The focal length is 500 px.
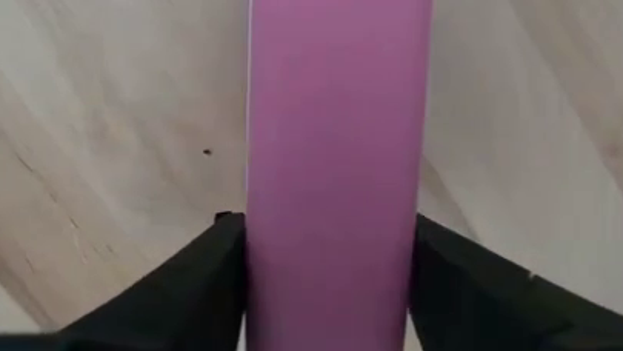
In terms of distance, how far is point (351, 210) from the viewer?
8.6 centimetres

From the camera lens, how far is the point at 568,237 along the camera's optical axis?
0.557 ft

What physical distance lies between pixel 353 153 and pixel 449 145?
0.084 meters

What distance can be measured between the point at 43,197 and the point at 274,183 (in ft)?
0.344

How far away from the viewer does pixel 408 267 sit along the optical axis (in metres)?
0.092

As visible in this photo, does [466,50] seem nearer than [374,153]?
No

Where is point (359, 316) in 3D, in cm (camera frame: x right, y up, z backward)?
(0.8, -2.5, -8.9)

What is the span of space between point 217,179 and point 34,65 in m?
0.065

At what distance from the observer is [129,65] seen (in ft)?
0.480

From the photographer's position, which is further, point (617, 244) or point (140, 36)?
point (617, 244)

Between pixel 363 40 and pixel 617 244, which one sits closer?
pixel 363 40

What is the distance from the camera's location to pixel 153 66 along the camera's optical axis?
147mm

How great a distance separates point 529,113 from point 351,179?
0.323ft

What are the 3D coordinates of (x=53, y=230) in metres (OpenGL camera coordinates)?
(-0.083, -0.018, -0.156)

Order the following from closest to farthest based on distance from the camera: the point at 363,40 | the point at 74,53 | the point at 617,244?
1. the point at 363,40
2. the point at 74,53
3. the point at 617,244

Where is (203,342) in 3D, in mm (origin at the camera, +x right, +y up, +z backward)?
(-15, -23, -69)

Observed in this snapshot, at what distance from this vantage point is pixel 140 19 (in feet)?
0.471

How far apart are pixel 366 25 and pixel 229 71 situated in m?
0.075

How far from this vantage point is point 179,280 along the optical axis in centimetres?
7.2

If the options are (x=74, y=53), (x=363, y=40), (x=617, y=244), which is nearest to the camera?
(x=363, y=40)

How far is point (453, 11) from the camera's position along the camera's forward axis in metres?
0.150

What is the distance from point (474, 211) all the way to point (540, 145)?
0.029 metres

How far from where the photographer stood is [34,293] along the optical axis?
160 millimetres
